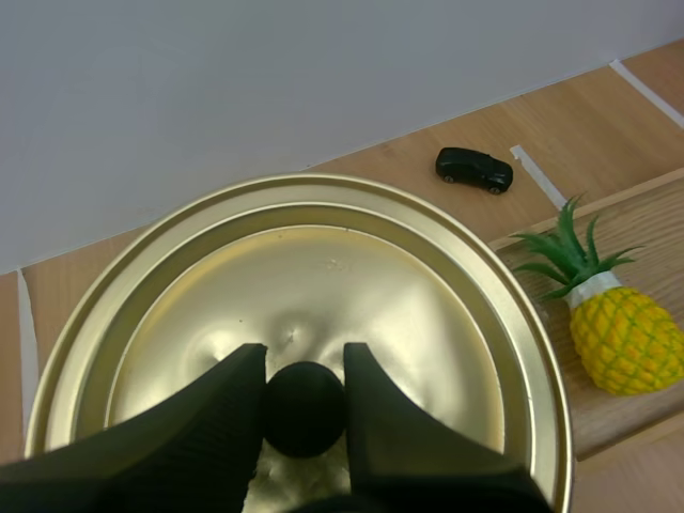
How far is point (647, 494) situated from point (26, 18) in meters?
0.446

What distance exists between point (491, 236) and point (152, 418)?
31.9cm

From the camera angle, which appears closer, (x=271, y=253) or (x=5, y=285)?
(x=271, y=253)

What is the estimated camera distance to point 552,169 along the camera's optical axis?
0.381 metres

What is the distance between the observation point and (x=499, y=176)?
1.178 ft

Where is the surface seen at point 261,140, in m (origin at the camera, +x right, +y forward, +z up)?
(-0.073, 0.345, 0.096)

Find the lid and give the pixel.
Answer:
[322, 268]

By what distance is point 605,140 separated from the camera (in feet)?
1.295

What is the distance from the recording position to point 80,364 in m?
0.138

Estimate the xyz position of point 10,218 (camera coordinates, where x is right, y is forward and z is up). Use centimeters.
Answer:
(-25.6, 31.0, 2.8)

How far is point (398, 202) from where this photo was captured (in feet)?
0.528

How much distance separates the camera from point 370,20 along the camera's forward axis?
293 millimetres

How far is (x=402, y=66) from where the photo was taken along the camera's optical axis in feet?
1.115

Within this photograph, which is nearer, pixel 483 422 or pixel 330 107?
pixel 483 422

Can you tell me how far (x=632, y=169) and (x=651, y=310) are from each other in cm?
18.8

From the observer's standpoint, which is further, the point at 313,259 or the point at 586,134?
the point at 586,134

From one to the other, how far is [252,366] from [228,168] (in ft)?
0.918

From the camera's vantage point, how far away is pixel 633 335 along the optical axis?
0.243 meters
